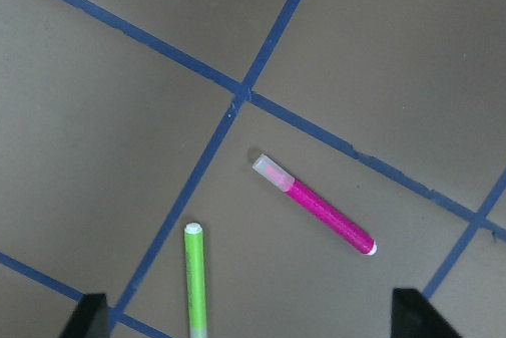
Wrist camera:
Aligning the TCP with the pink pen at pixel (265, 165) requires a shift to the right.
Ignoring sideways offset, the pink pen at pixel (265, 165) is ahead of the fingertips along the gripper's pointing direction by 0.240 m.
